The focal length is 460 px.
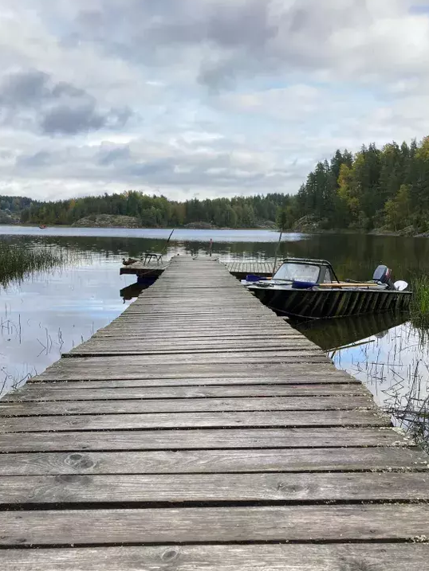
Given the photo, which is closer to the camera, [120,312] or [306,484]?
[306,484]

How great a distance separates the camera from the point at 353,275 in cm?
2401

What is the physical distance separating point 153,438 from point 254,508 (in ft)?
3.27

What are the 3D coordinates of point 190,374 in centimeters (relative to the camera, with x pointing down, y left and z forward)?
(89, 23, 455)

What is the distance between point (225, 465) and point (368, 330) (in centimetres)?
1109

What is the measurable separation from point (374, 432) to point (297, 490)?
997 millimetres

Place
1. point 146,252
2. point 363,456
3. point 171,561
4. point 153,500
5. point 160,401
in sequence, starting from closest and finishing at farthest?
1. point 171,561
2. point 153,500
3. point 363,456
4. point 160,401
5. point 146,252

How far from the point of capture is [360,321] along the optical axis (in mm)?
13869

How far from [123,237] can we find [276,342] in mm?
68863

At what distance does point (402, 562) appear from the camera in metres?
1.84

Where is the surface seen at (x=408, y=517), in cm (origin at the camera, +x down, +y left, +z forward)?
(106, -89, 212)

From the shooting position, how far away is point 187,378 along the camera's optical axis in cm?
441

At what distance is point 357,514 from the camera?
2.15 meters

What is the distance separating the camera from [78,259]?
31421 millimetres

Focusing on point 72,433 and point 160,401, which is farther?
point 160,401

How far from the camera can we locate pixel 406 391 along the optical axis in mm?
7745

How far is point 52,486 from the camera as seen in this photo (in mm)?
2375

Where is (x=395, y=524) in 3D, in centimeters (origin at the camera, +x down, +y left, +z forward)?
(107, -81, 207)

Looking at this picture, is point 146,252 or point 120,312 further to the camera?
point 146,252

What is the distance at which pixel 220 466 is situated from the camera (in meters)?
2.60

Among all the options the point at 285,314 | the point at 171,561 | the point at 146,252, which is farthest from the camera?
the point at 146,252

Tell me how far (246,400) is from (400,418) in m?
3.33

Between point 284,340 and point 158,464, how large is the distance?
12.1ft
